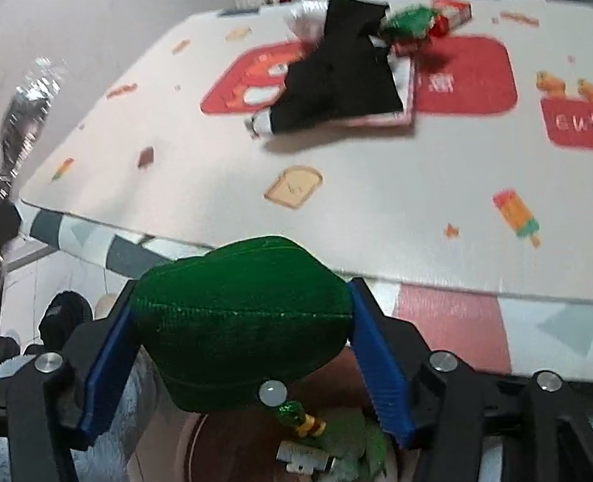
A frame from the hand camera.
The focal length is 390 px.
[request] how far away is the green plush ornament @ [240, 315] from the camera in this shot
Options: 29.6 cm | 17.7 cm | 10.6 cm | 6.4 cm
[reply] 10.6 cm
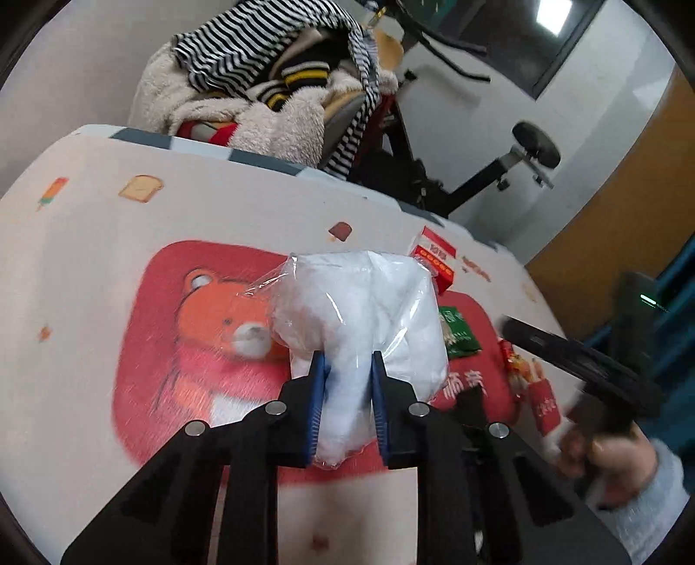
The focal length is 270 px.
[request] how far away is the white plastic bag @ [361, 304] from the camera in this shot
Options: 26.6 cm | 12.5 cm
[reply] 12.5 cm
